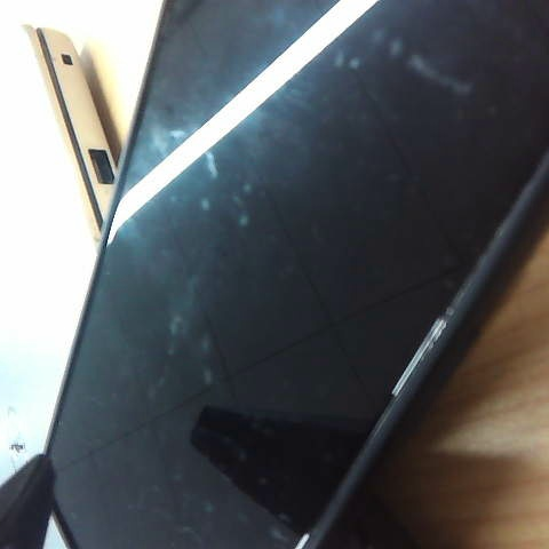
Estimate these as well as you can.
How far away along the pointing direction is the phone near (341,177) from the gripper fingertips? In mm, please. Along the gripper's pointing direction, the phone near (341,177) lies ahead of the fingertips by 14 millimeters.
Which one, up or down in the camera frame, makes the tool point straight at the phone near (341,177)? In image space, the end effector points at the phone near (341,177) after moving up.
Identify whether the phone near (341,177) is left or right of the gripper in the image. With the gripper as reference, the phone near (341,177) sits to the right.
